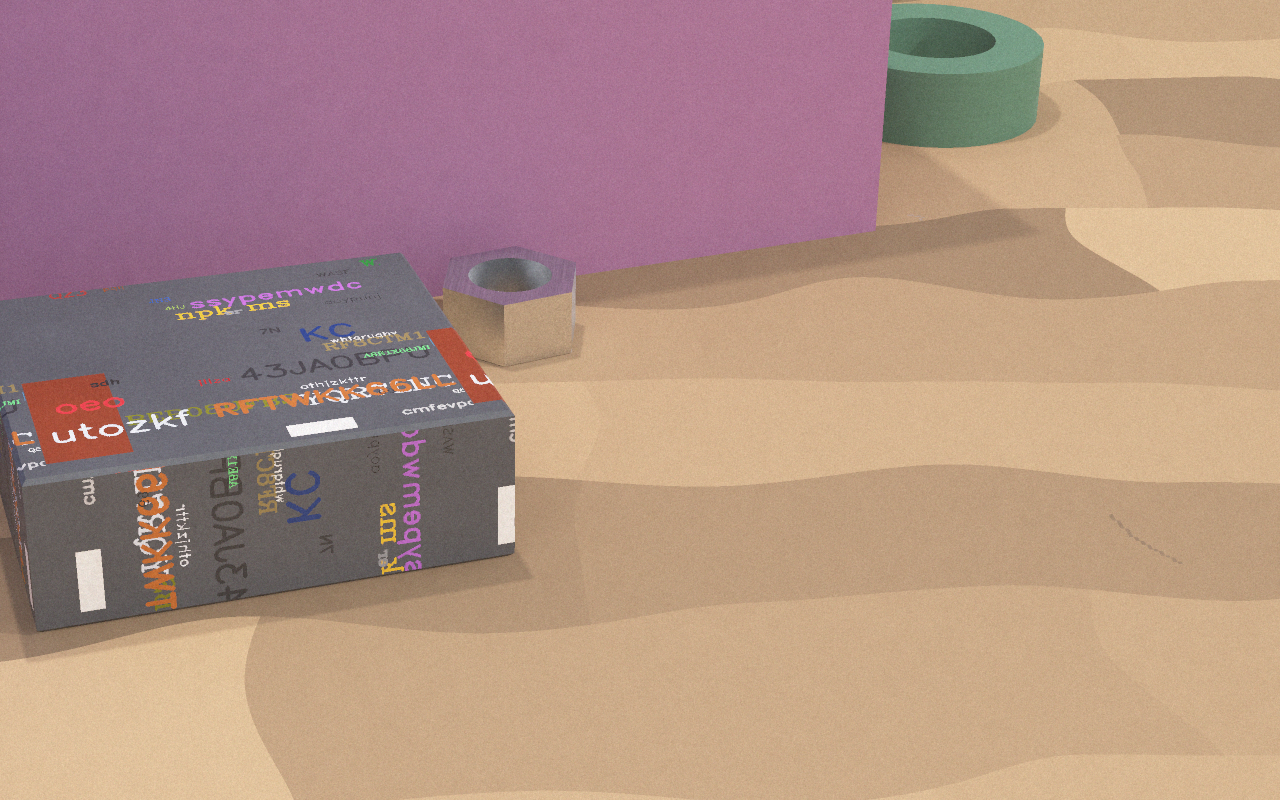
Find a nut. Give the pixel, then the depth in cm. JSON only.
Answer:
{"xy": [512, 304], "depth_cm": 47.2}

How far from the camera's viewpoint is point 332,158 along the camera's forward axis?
48.4 centimetres

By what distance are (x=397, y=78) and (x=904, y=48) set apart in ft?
0.61

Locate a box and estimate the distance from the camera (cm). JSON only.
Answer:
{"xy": [244, 439], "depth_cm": 38.8}

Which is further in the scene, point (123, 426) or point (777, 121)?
point (777, 121)

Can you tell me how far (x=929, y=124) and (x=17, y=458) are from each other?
27.9 centimetres

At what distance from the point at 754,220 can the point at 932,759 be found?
19.4 cm

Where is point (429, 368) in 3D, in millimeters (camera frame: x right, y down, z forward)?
(-36, -5, 413)

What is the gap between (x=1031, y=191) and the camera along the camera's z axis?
1.864 ft

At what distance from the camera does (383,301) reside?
1.433ft

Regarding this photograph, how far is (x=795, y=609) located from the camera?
0.40 m

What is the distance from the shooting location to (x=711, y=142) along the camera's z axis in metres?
0.52

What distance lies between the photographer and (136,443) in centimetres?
38.6

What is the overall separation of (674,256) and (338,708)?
7.20 inches

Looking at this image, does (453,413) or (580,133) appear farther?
(580,133)

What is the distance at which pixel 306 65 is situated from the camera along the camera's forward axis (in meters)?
0.47

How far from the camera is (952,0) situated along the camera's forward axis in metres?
0.70

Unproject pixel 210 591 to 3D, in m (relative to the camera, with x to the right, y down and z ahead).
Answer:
(-0.070, 0.031, 0.394)

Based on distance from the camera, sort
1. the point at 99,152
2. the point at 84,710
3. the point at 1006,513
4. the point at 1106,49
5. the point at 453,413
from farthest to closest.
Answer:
the point at 1106,49 > the point at 99,152 > the point at 1006,513 > the point at 453,413 > the point at 84,710
